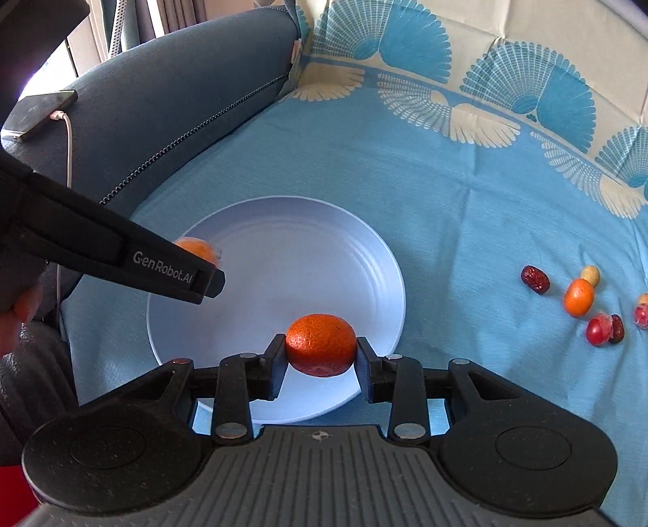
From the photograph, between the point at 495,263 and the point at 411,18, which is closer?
the point at 495,263

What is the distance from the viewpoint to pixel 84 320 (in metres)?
0.20

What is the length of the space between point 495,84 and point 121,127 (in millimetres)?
542

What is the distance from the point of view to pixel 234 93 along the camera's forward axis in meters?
0.37

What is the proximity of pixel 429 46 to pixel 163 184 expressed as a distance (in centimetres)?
46.2

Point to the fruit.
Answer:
(196, 249)

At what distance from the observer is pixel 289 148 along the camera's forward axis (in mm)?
347

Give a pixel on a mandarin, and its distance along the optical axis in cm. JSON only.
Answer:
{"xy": [321, 349], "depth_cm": 12.0}

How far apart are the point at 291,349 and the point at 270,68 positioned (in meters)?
0.47

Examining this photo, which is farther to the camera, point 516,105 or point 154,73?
point 516,105

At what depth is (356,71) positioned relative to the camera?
1.503 feet

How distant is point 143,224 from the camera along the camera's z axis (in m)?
0.26

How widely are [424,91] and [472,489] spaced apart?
55.4 cm

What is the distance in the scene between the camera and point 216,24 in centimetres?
33.5

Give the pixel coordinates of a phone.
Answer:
(40,114)

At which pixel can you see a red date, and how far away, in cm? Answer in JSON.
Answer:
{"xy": [534, 279], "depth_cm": 22.7}

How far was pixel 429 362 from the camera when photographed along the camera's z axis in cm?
20.0

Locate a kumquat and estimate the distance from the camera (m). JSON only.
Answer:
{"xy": [578, 297], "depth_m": 0.202}

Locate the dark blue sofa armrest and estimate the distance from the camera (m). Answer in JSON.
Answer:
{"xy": [162, 101], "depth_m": 0.273}

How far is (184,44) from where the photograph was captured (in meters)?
0.29

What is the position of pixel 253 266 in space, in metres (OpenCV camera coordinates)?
(-0.055, -0.004, 0.242)

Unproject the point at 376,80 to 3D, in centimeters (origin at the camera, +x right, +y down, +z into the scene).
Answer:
(9.7, -34.0, 45.8)

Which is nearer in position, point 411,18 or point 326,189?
point 326,189
